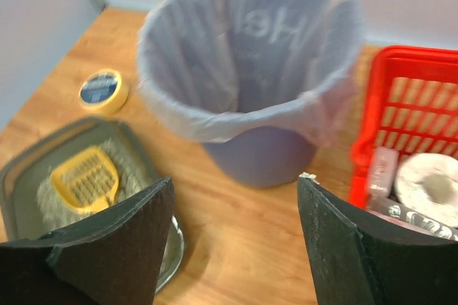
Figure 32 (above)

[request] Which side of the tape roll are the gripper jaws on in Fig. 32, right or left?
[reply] left
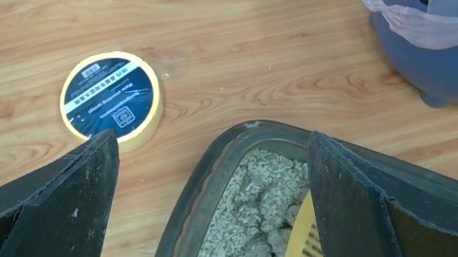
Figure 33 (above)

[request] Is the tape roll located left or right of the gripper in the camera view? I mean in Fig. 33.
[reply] left
